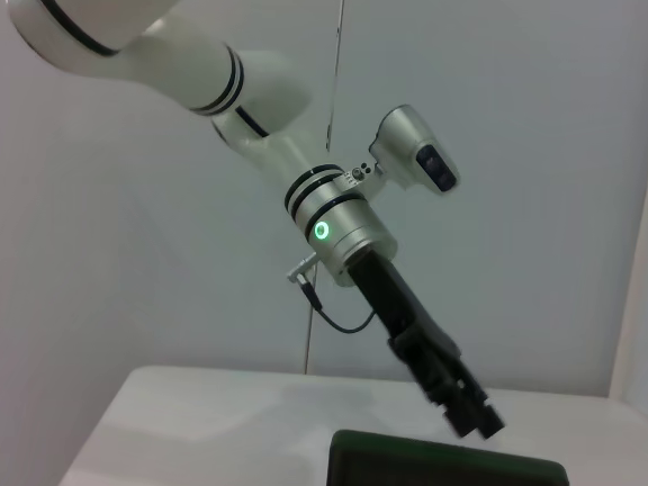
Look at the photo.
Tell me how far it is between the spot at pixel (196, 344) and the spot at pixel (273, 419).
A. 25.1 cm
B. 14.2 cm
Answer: B.
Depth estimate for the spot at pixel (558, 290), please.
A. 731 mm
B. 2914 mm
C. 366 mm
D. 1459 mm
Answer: A.
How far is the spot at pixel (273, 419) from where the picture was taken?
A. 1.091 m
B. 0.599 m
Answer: B.
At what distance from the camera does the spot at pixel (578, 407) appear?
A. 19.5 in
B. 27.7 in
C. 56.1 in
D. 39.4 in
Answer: B.
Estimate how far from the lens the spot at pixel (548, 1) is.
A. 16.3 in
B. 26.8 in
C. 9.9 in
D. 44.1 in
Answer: B.
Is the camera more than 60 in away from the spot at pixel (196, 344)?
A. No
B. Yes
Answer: A.
